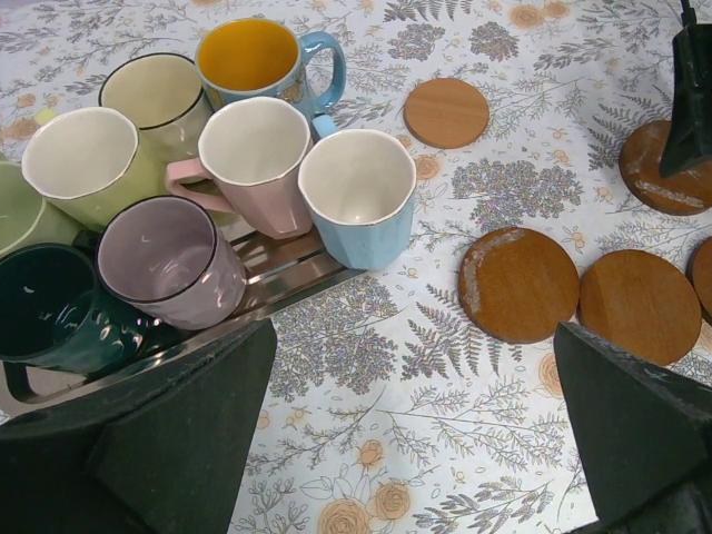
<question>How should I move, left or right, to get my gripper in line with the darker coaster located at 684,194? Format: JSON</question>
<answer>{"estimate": "right"}</answer>
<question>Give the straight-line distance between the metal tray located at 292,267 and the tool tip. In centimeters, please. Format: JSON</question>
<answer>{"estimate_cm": 31.4}</answer>
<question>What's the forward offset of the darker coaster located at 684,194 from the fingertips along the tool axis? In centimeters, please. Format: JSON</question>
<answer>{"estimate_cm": 27.9}</answer>
